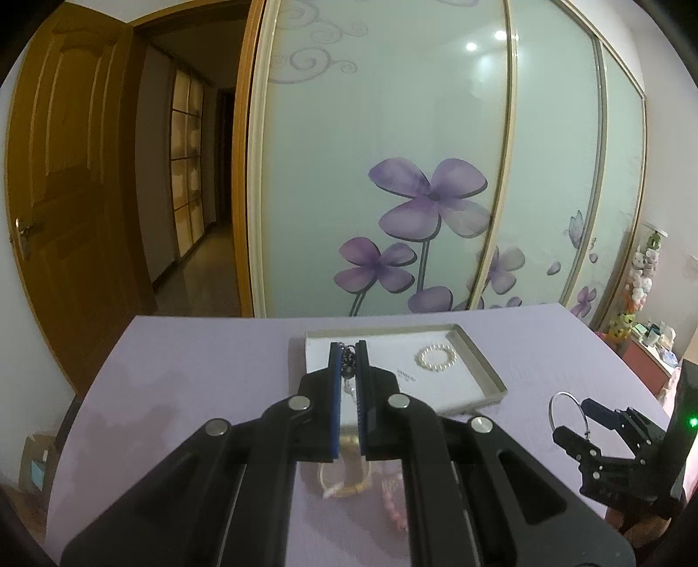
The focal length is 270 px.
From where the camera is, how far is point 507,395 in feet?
1.186

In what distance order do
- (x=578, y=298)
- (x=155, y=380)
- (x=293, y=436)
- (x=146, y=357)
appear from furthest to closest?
(x=578, y=298)
(x=146, y=357)
(x=155, y=380)
(x=293, y=436)

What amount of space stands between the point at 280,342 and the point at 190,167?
295.1cm

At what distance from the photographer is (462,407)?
32.3 cm

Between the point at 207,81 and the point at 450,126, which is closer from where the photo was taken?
the point at 450,126

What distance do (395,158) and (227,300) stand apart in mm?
1728

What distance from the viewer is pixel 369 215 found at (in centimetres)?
78.7

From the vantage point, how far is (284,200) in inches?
28.40

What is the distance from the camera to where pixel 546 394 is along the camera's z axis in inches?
13.99

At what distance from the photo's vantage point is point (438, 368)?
0.419m

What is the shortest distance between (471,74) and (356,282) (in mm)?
824

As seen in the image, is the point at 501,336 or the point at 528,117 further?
the point at 528,117

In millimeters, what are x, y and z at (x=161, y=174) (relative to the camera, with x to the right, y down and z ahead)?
(-1604, -945, 1737)

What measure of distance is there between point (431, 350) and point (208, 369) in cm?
38.4

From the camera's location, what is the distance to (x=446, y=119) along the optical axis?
0.672 metres

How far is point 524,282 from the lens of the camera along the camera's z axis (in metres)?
1.096

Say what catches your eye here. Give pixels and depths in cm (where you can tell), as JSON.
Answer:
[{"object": "pearl bracelet", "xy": [435, 358]}, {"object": "tray", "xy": [480, 358], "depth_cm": 41.8}]

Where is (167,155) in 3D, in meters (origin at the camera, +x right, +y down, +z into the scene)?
(-1.625, -1.153, 1.790)
